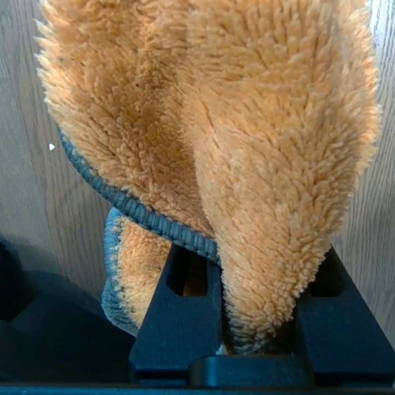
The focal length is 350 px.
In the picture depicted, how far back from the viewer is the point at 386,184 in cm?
42.4

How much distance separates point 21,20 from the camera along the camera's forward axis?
1.263 feet

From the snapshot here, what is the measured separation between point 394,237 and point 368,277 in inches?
2.78

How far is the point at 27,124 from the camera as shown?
43.6 centimetres

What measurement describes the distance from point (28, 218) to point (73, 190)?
0.08 m

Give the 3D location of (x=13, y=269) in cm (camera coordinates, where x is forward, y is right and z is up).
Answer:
(52.3, -26.7, -10.5)

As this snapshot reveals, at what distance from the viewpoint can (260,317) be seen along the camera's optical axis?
0.08m

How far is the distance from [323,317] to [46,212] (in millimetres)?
472

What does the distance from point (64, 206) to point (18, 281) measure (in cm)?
15.5

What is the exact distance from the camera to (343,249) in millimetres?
466

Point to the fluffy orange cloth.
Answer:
(248,109)

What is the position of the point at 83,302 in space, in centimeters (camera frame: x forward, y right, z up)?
(54.8, -17.5, -16.1)

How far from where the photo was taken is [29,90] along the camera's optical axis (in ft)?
1.37

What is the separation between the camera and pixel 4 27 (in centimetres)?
39.0

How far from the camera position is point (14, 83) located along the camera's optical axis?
0.42 m
